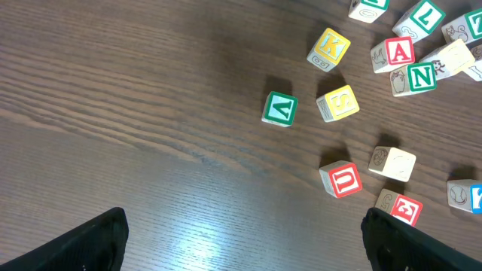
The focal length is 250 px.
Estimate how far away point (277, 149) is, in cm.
28.7
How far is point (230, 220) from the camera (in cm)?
28.4
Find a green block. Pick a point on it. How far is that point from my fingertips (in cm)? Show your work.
Where the fingertips would meet: pixel (240, 222), depth ≈ 9.5 cm
Green block: pixel (280, 108), depth ≈ 25.7 cm
Ahead = object depth - fingertip depth = 25.7 - 9.5 = 16.2 cm
Right of the fingertips ≈ 4.0 cm
Down from the fingertips ≈ -6.3 cm
Distance = sqrt(ahead^2 + right^2 + down^2) = sqrt(16.2^2 + 4.0^2 + (-6.3)^2) = 17.8 cm
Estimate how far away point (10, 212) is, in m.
0.28
